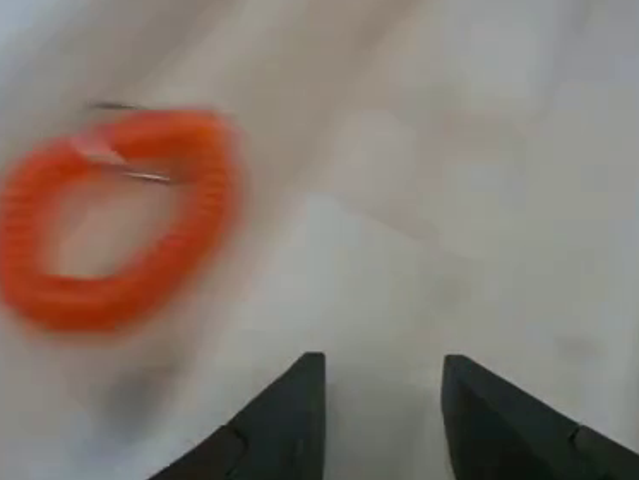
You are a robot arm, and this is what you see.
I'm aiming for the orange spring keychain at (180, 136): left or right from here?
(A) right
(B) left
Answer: B
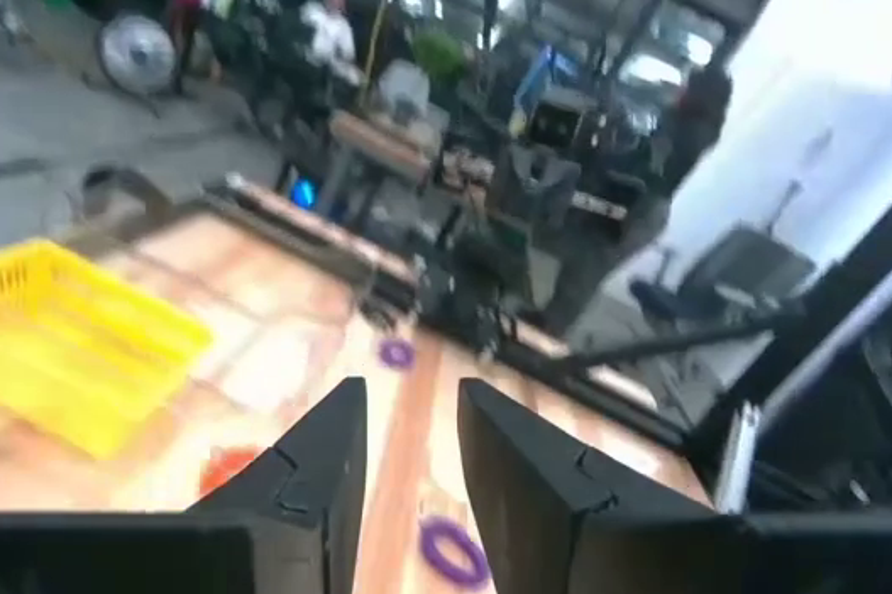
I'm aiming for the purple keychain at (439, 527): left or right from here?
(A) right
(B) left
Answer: A
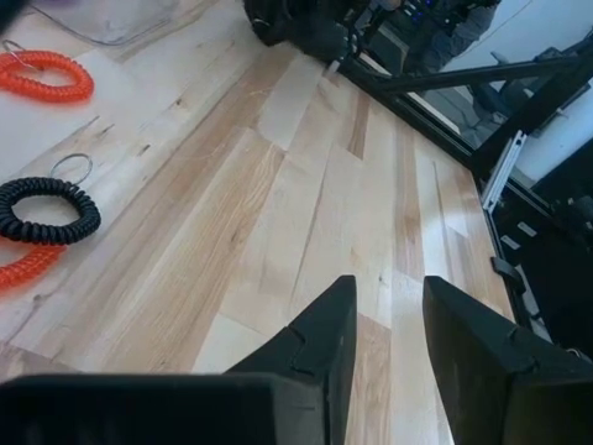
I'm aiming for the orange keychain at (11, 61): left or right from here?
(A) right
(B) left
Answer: B
